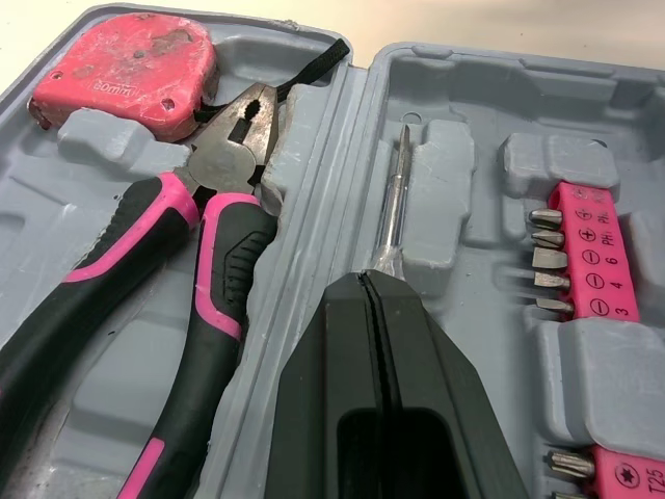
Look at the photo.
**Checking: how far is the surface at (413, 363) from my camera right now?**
2.5 in

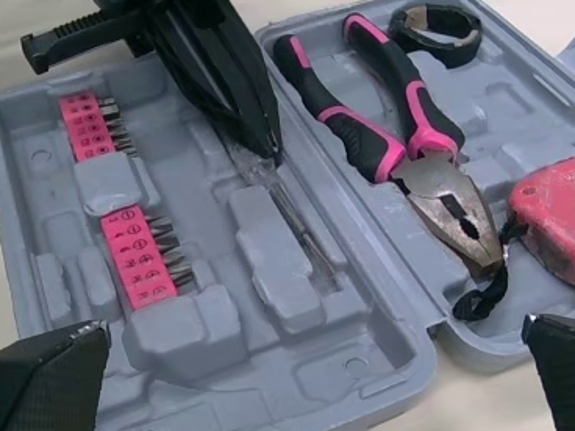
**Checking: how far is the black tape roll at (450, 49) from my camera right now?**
12.3 in

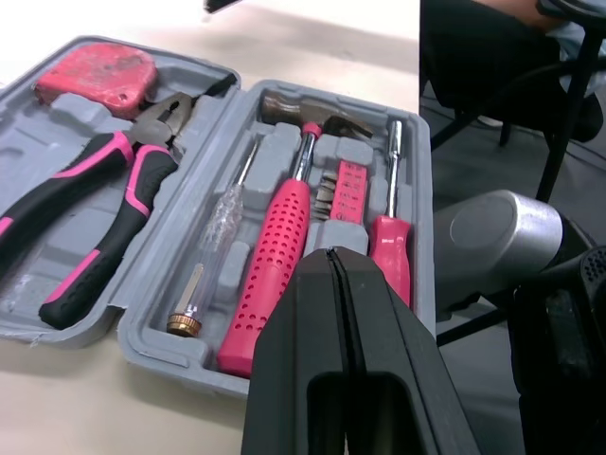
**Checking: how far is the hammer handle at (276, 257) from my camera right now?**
6.4 in

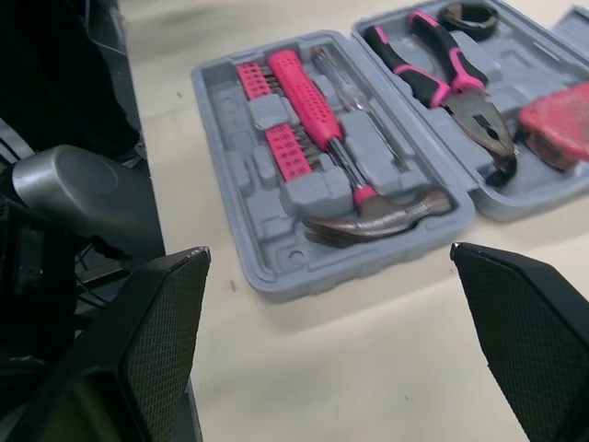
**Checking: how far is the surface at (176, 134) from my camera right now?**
10.4 in

